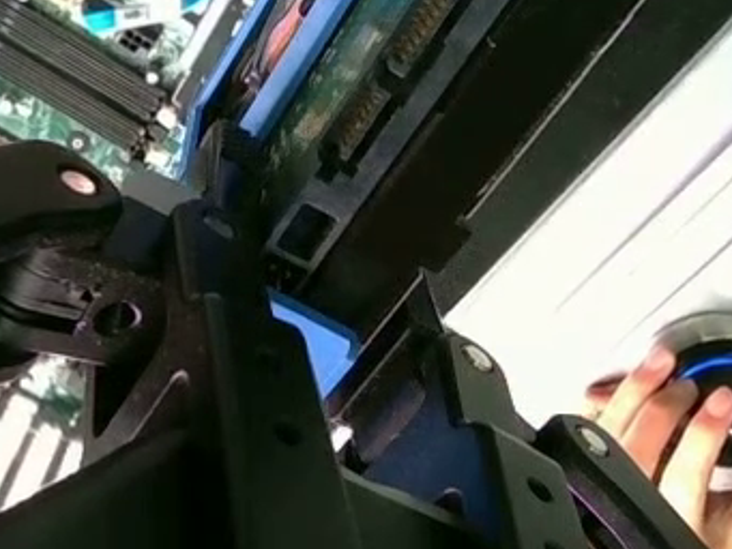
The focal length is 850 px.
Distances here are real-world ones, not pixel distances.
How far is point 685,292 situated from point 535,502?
39.3cm

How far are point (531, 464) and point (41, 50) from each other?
0.331m

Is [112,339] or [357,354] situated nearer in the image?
[112,339]

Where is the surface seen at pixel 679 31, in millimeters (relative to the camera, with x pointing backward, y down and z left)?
(-213, -58, -73)

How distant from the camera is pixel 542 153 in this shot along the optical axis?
0.751 ft

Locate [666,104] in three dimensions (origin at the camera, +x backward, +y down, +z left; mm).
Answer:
(-409, -78, -135)

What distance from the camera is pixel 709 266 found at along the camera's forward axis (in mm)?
455

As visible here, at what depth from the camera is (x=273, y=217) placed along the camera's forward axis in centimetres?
13.1

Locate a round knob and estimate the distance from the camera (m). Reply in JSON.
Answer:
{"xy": [730, 361], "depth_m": 0.449}

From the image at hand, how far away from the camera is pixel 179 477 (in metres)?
0.081

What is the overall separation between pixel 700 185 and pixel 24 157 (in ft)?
1.263

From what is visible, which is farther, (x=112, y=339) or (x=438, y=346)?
(x=438, y=346)

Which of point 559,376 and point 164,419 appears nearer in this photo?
point 164,419

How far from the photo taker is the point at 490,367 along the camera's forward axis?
0.429ft

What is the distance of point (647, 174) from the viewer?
1.405ft

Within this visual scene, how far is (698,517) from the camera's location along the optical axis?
436mm

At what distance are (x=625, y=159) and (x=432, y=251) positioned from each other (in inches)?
12.40

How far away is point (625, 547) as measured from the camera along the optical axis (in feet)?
0.373
